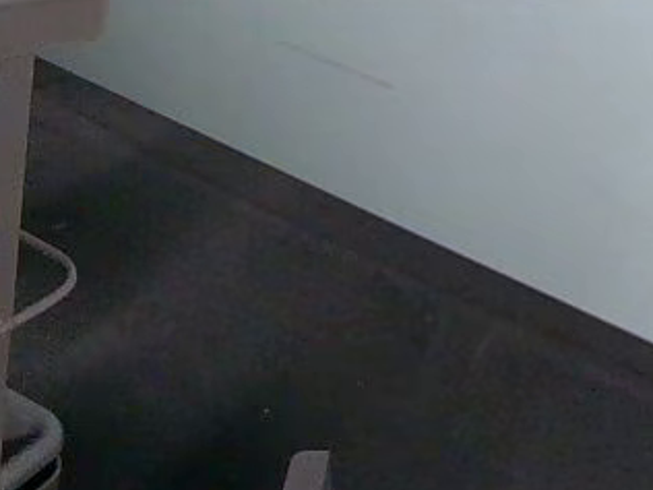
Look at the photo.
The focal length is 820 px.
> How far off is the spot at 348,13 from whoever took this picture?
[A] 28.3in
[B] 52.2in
A
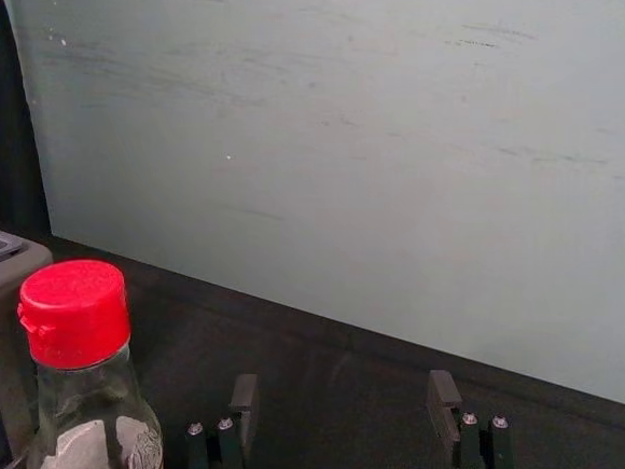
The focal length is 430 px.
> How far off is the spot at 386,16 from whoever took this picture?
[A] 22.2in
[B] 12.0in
A
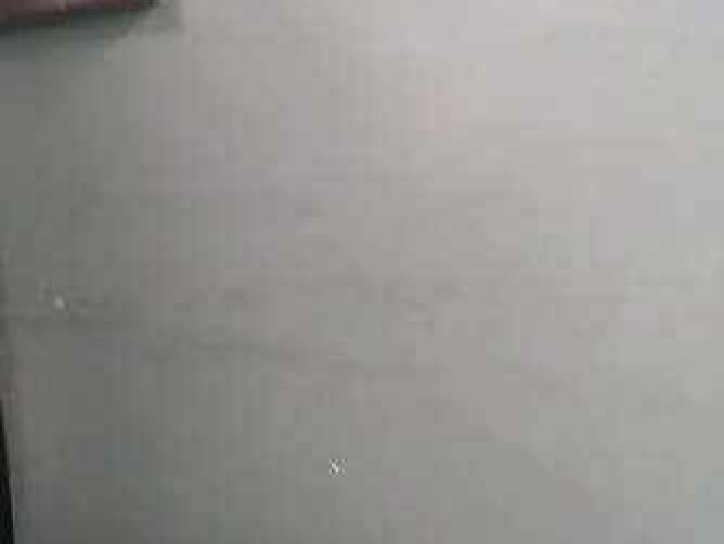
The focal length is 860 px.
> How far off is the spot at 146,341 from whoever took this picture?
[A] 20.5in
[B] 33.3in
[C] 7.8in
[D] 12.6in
B
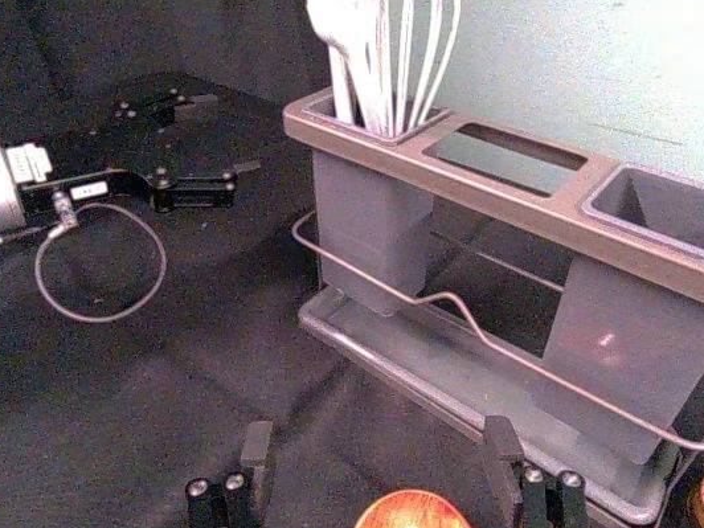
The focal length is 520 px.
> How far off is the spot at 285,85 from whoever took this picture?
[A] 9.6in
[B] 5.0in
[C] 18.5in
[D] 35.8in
D
